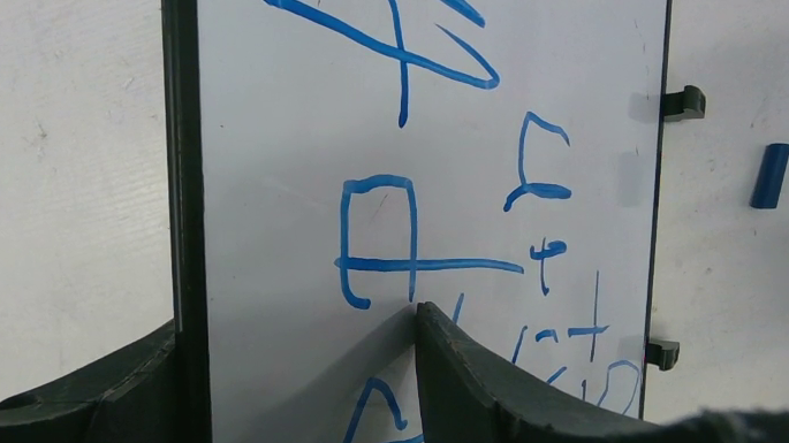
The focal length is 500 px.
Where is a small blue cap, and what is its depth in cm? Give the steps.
Pixel: (769, 175)
Edge pixels: (762, 208), (778, 143)
Size in the image = sqrt((778 - 762)**2 + (208 - 143)**2) = 67 px
Real size ~ 4.1 cm
Depth = focal length * real size / size in the image = 500 * 4.1 / 67 = 30.6 cm
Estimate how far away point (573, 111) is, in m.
0.22
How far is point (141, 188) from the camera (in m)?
0.30
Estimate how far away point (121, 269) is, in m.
0.30
